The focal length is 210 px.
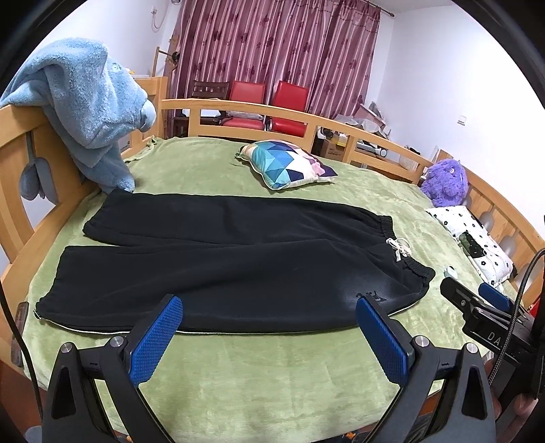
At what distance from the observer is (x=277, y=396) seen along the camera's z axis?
24.2cm

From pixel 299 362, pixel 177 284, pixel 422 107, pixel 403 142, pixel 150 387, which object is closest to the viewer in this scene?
pixel 150 387

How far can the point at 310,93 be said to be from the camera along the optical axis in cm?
197.4

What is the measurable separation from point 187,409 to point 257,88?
242.1 cm

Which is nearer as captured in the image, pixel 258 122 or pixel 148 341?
pixel 148 341

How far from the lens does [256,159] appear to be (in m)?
0.783

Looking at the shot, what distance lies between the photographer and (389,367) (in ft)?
0.222

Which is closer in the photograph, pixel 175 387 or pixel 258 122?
pixel 175 387

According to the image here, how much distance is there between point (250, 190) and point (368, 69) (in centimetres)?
255.2

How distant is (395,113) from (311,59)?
3.674ft

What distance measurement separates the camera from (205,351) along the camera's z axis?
10.88 inches

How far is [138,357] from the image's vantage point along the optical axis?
0.202 feet

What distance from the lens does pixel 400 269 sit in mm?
488

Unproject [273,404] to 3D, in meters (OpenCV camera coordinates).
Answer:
(0.005, 0.238, 0.231)

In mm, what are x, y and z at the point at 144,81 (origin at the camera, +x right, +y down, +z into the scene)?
(-580, -720, 638)

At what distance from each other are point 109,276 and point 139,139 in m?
0.815

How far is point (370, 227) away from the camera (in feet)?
2.067

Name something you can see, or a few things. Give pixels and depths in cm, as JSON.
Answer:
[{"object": "green bed", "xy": [273, 375], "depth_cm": 26.8}]
